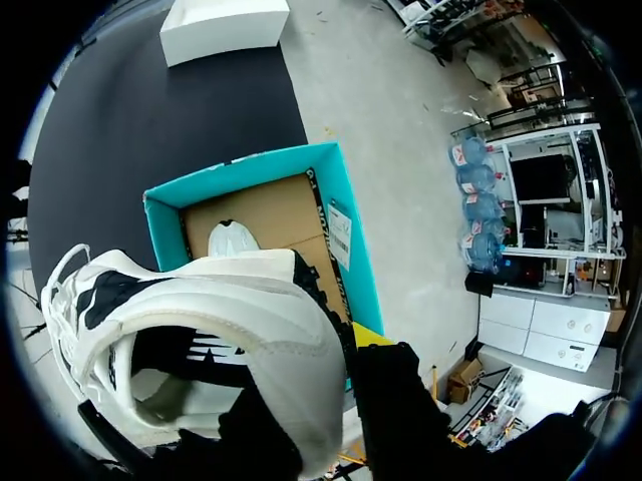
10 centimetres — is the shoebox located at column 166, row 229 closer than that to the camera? no
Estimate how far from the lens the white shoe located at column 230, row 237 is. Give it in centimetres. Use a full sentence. From the viewpoint of this photo, the white shoe located at column 230, row 237 is 31.3 centimetres away.
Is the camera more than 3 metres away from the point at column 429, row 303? no
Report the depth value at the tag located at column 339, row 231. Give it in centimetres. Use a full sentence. The distance between the lens and the tag located at column 339, row 231 is 36.5 centimetres.
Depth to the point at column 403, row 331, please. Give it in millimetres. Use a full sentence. The point at column 403, row 331 lies at roughly 1612 millimetres from the camera.
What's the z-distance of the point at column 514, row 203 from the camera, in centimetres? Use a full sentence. The point at column 514, row 203 sits 187.8 centimetres from the camera.
